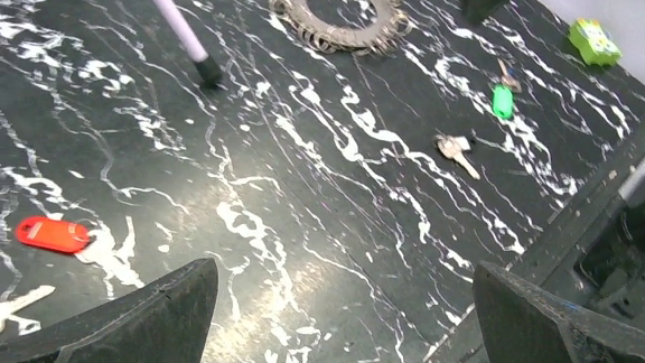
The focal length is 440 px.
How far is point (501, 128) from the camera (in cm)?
49.2
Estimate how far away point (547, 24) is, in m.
0.621
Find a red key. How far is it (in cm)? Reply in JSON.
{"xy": [61, 236], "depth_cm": 31.6}
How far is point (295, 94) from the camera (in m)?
0.441
